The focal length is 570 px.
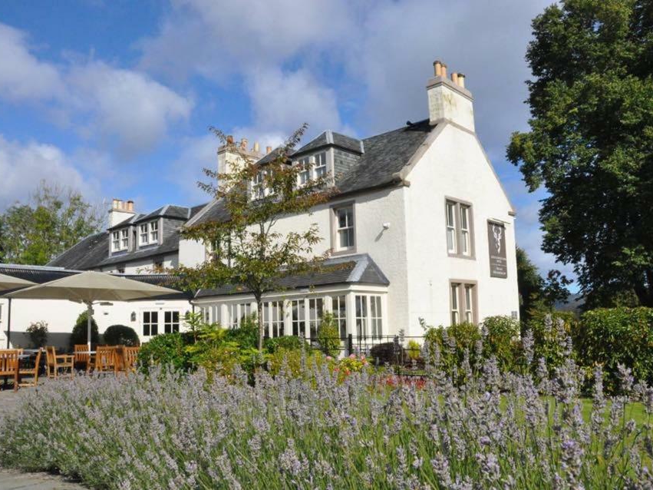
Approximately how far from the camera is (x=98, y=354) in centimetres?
1422

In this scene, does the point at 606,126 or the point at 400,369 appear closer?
the point at 400,369

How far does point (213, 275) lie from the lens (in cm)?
1196

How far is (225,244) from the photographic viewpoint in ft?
44.8

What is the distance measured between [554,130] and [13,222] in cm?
4053

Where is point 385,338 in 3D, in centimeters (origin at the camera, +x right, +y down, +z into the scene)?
(192, 302, 1838)

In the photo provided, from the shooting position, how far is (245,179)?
1335 cm

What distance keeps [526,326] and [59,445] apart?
8.62 meters

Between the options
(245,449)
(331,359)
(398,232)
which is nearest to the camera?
(245,449)

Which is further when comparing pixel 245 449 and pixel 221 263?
pixel 221 263

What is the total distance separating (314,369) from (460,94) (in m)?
19.4

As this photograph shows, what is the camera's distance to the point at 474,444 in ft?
9.76

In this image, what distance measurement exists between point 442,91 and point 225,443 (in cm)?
1914

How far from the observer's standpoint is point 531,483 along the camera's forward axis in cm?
261

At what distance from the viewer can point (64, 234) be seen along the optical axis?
45.7m

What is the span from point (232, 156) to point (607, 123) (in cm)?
1688

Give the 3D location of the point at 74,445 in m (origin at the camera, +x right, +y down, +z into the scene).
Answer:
(-2.60, 2.07, 5.88)

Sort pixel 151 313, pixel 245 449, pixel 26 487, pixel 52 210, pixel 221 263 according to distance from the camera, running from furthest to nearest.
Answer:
pixel 52 210 > pixel 151 313 > pixel 221 263 > pixel 26 487 > pixel 245 449

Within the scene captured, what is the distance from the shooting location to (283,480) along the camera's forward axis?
3.06m

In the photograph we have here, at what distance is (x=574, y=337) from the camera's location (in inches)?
397

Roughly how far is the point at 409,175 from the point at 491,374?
15.8m

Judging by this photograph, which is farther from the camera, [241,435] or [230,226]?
[230,226]

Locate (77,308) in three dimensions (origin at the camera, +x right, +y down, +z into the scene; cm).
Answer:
(-1104, 281, 2536)
